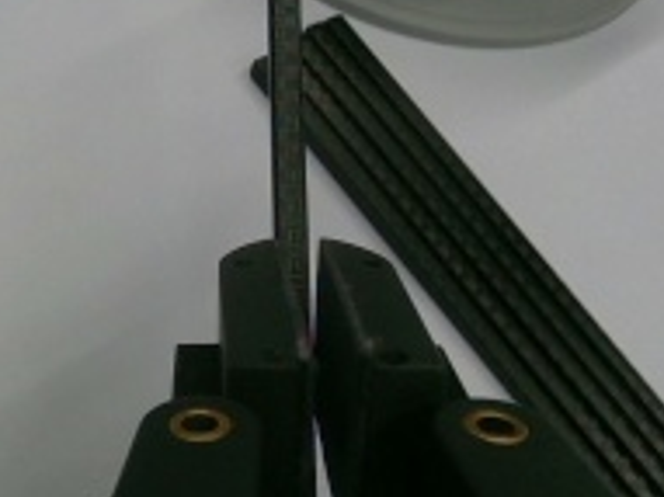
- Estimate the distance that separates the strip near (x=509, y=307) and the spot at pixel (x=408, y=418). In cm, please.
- 11.0 cm.
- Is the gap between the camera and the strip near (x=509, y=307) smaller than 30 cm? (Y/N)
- Y.
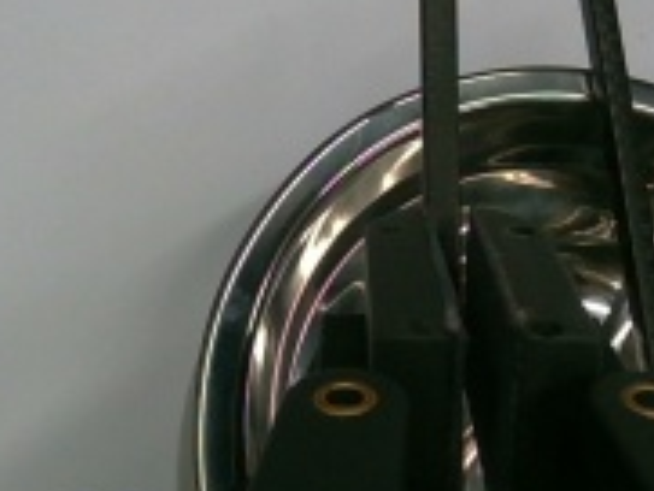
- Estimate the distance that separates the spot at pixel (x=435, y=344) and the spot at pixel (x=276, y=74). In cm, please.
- 14.9 cm.
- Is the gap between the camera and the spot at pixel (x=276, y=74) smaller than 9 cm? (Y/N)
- N.
